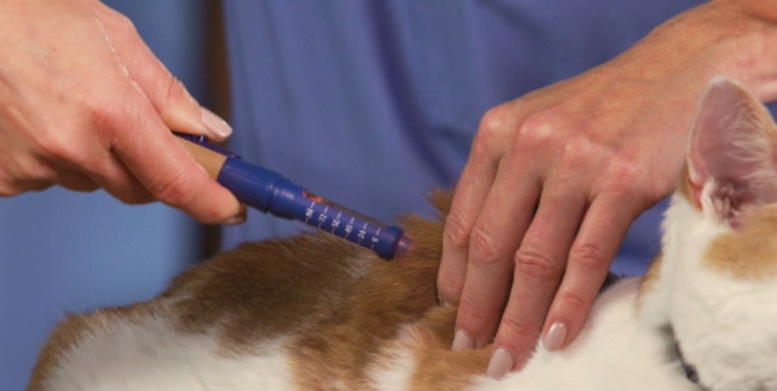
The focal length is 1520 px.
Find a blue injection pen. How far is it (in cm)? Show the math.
Pixel: (295, 200)
Edge pixels: (173, 132), (405, 252)
Size in pixels = sqrt((405 - 173)^2 + (252 - 132)^2) = 261 px
Real size ≈ 10.5 cm
Depth = focal length * real size / size in pixels = 1520 * 10.5 / 261 = 61.1 cm
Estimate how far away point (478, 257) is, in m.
0.605
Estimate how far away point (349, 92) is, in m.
0.802
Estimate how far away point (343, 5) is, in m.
0.785
